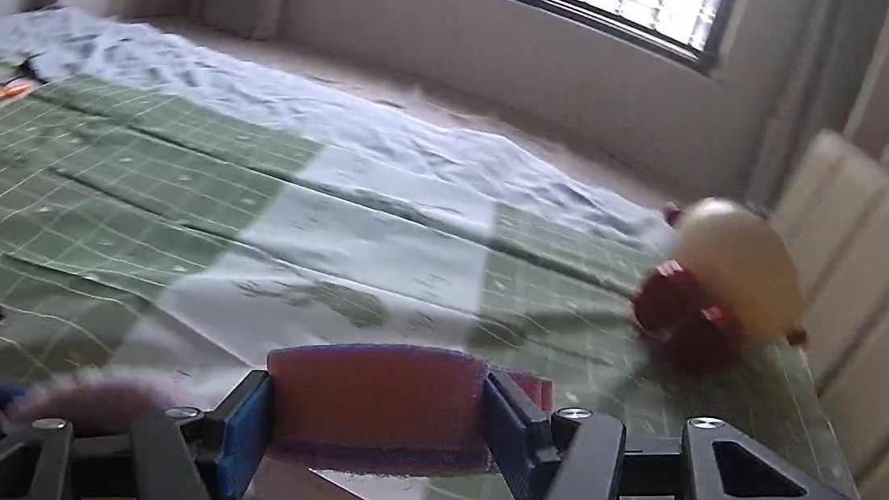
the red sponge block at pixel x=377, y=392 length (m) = 0.04
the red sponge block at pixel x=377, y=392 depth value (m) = 0.12
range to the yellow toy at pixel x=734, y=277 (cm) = 66
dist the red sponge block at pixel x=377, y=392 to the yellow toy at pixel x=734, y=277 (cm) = 70
